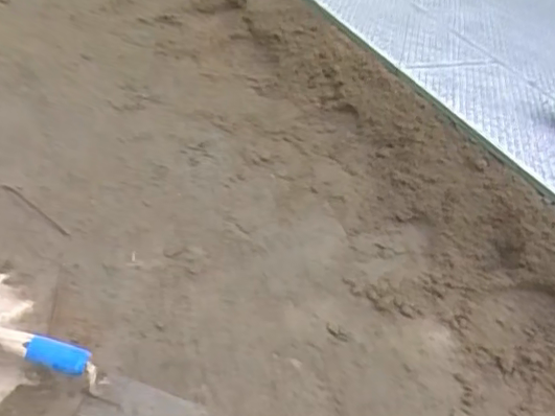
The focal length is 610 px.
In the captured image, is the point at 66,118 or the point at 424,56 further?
the point at 424,56

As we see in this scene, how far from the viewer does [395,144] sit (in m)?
1.204

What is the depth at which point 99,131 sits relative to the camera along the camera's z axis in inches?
47.29

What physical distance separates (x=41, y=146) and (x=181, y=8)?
73.6cm

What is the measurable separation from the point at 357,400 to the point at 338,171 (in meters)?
0.519

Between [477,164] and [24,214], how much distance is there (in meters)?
0.790

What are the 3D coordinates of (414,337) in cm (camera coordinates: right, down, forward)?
(20.7, 19.5, 91.2)

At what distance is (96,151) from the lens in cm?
115.6

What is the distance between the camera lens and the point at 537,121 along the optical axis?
1215 millimetres

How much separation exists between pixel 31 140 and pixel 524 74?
42.07 inches

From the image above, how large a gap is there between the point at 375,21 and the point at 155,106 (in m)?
0.605

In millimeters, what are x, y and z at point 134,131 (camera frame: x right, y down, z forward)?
(-282, -152, 1220)

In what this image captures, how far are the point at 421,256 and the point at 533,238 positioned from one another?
0.182 meters

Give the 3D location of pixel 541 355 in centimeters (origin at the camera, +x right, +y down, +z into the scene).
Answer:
(38.2, 21.4, 86.3)

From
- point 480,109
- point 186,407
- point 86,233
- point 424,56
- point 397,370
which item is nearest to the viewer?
point 186,407

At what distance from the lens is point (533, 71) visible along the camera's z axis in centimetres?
143.3

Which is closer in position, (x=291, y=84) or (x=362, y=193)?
(x=362, y=193)

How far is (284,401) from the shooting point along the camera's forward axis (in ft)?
2.624

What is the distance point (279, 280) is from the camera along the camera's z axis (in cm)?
95.4

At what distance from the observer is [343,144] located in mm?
1252

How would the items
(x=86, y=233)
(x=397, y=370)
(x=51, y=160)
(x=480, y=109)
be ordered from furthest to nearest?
(x=480, y=109)
(x=51, y=160)
(x=86, y=233)
(x=397, y=370)

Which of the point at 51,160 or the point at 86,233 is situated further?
the point at 51,160

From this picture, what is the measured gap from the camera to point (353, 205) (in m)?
1.142
